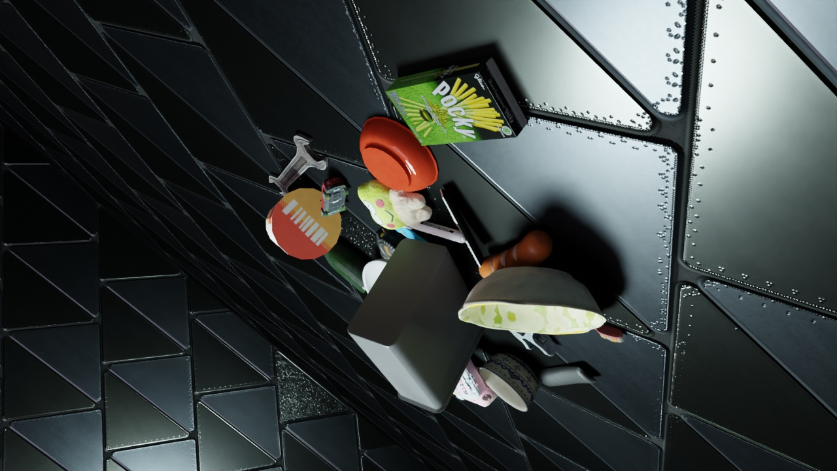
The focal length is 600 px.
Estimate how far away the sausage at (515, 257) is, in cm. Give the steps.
Opposite edges: (482, 277), (549, 236)
Physical size across the line of sight ≈ 10.6 cm
Size in pixels = sqrt((549 - 482)^2 + (277 - 236)^2) = 79 px
Depth = focal length * physical size / size in pixels = 600 * 10.6 / 79 = 80.5 cm
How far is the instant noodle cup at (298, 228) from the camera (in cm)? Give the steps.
Opposite edges: (265, 223), (341, 223)
Physical size across the line of sight ≈ 14.0 cm
Size in pixels = 341 - 265 = 76 px
Depth = focal length * physical size / size in pixels = 600 * 14.0 / 76 = 110.5 cm
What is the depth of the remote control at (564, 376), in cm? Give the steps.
Opposite edges: (540, 383), (594, 378)
Physical size across the line of sight ≈ 9.2 cm
Size in pixels = sqrt((594 - 540)^2 + (383 - 378)^2) = 54 px
Depth = focal length * physical size / size in pixels = 600 * 9.2 / 54 = 102.2 cm
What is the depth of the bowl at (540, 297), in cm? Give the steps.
Opposite edges: (459, 310), (605, 322)
Physical size across the line of sight ≈ 19.3 cm
Size in pixels = sqrt((605 - 459)^2 + (322 - 310)^2) = 146 px
Depth = focal length * physical size / size in pixels = 600 * 19.3 / 146 = 79.3 cm
